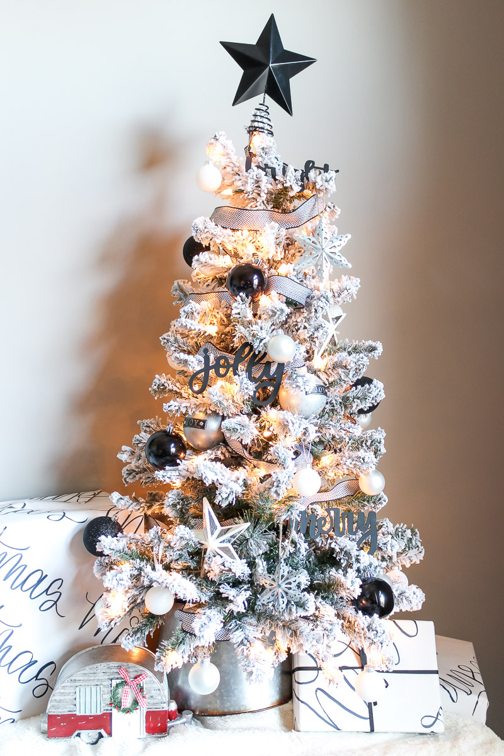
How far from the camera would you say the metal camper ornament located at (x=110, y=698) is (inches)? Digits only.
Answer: 43.1
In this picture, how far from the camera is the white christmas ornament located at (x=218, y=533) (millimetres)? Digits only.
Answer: 1060
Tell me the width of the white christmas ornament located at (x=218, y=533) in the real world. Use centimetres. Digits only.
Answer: 10.5
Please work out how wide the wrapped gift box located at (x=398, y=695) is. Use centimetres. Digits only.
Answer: 23.9
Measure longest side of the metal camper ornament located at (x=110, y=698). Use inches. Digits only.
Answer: 8.9
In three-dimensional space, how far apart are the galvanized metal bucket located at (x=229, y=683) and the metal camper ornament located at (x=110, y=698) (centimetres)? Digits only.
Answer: 19.2
